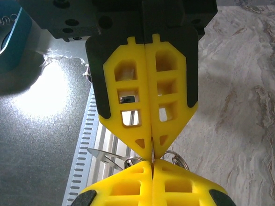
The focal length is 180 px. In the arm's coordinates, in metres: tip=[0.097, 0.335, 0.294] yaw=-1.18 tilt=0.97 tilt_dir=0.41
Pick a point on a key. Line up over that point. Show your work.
Key: at (100, 154)
Spot straight below the gripper: (157, 196)
Gap right in the picture ≈ -0.112 m
Gap up in the picture ≈ 0.079 m
Picture right, in the arm's axes = (cos(yaw), sin(yaw)) = (cos(-1.18), sin(-1.18)) = (0.381, -0.925)
Picture up, in the arm's axes = (-sin(yaw), cos(yaw)) = (0.925, 0.381)
Move = gap right * picture right + gap up * picture up = -0.112 * (0.381, -0.925) + 0.079 * (0.925, 0.381) = (0.030, 0.134) m
Target = tip + move = (0.097, 0.335) + (0.030, 0.134) = (0.127, 0.469) m
Distance to move = sqrt(0.030^2 + 0.134^2) = 0.137 m
Lined up before the move (within 0.02 m)? 0.137 >= 0.02, so no
